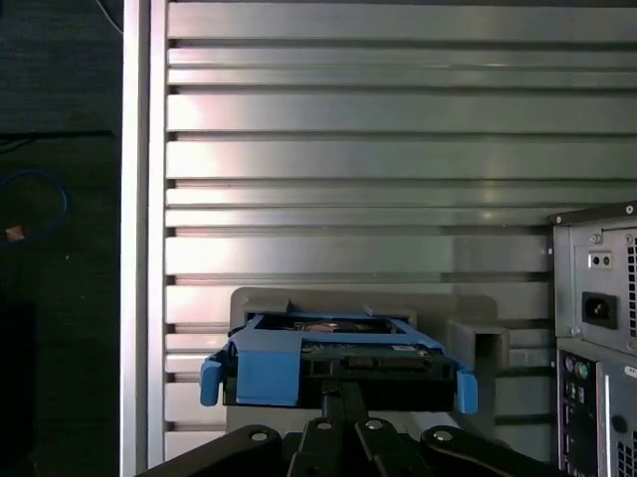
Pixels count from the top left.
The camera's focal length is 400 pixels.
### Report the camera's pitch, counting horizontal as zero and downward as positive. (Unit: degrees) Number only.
87

